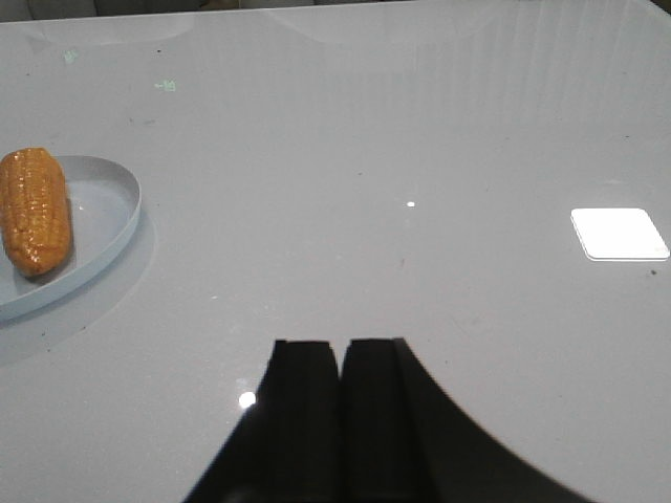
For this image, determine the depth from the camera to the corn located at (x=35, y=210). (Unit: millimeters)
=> 349 millimeters
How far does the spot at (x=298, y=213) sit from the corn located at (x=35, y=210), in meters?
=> 0.178 meters
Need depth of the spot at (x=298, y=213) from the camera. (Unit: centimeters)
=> 39.0 centimeters
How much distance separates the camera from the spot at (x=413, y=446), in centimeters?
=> 7.5 centimeters
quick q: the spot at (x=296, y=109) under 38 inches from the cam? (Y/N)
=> Y
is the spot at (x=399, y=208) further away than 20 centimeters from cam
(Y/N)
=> Y
